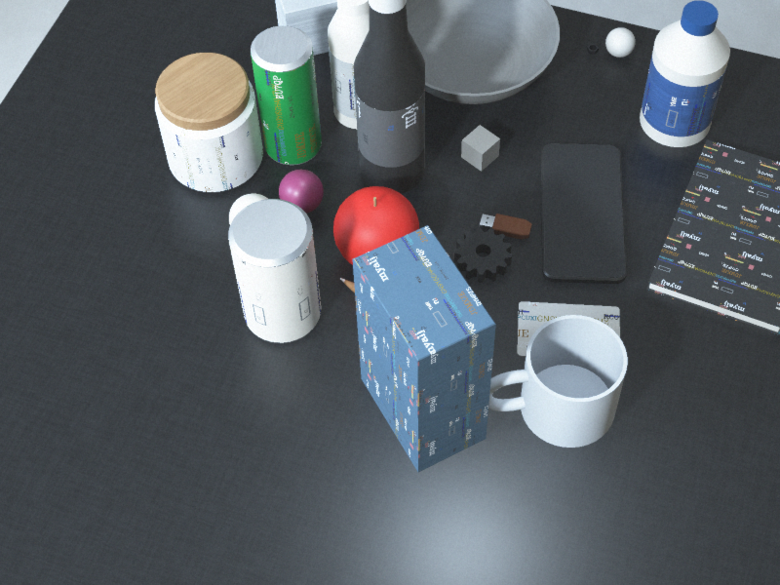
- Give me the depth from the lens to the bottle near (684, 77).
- 118.8 centimetres
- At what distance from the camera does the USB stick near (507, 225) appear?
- 121.0 centimetres
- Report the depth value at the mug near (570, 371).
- 113.2 centimetres
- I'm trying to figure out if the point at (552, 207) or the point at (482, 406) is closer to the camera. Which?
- the point at (482, 406)
